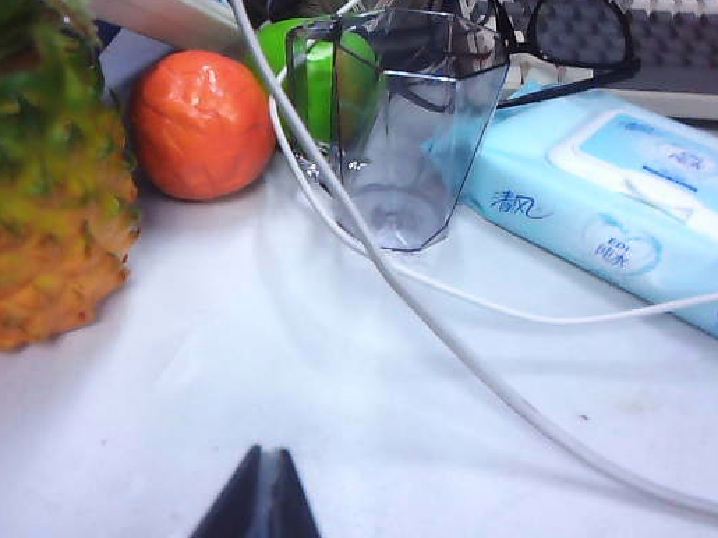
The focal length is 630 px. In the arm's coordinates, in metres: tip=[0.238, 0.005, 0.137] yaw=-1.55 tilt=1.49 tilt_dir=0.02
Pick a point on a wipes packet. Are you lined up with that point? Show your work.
Wipes packet: pixel (632, 211)
Where the gripper would land if lowered straight down: below the picture
Gap right in the picture ≈ 0.148 m
Gap up in the picture ≈ 0.189 m
Picture right, in the arm's axes = (cos(yaw), sin(yaw)) = (cos(-1.55), sin(-1.55)) = (0.021, -1.000)
Picture up, in the arm's axes = (-sin(yaw), cos(yaw)) = (1.000, 0.021)
Move = gap right × picture right + gap up × picture up = 0.148 × (0.021, -1.000) + 0.189 × (1.000, 0.021) = (0.192, -0.144) m
Goal = tip + move = (0.238, 0.005) + (0.192, -0.144) = (0.430, -0.139) m
Length of the move = √(0.192² + (-0.144)²) = 0.240 m
Lined up (within 0.02 m)? 0.240 ≥ 0.02, so no
